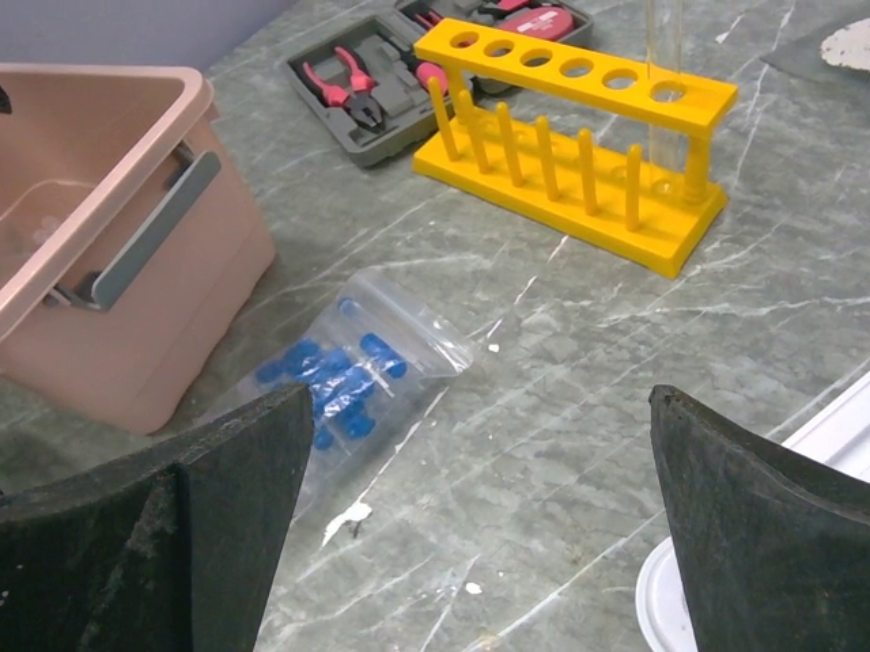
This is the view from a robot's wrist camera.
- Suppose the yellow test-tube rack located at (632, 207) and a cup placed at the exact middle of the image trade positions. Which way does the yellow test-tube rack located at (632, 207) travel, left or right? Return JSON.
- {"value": "left"}
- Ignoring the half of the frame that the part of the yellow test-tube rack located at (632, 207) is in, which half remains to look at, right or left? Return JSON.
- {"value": "left"}
